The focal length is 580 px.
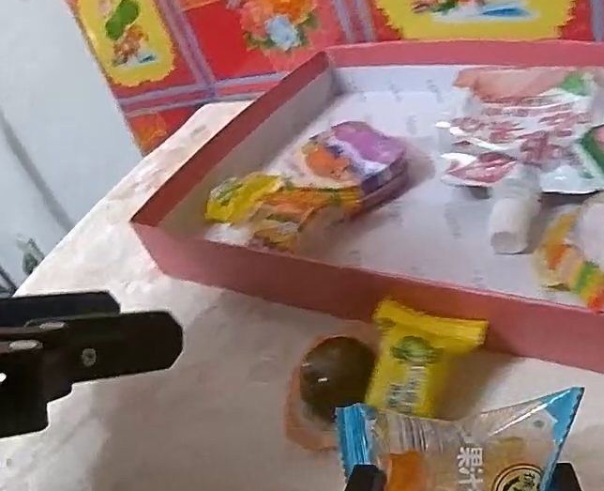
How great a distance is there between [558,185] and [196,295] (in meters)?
0.159

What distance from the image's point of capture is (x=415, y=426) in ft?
0.400

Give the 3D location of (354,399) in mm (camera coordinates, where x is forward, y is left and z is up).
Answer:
(168, -15, -46)

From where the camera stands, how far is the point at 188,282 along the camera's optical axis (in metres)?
0.265

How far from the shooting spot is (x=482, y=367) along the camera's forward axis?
0.168 m

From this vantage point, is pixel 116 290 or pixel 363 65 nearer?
pixel 116 290

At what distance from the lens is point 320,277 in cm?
19.4

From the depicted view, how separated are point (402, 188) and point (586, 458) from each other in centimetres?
15.0

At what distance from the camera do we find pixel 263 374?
0.204 m

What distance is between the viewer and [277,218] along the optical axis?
9.09 inches

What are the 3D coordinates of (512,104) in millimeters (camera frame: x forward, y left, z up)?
(223, -84, 60)

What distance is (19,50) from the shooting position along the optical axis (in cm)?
60.8

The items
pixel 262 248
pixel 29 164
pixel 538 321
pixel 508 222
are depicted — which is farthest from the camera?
pixel 29 164

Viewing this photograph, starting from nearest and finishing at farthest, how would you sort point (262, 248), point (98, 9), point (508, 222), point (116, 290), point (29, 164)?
point (508, 222) → point (262, 248) → point (116, 290) → point (98, 9) → point (29, 164)

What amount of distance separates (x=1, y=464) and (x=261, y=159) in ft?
0.674

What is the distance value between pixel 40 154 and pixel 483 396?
74.3 centimetres

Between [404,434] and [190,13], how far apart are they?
14.08 inches

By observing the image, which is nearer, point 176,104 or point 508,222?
point 508,222

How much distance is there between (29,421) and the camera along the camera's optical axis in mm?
114

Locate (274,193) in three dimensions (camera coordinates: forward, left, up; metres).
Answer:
(0.250, 0.012, 0.022)

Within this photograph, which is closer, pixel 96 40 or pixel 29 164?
pixel 96 40

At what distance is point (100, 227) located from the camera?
0.344 meters

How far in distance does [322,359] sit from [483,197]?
10.2 cm
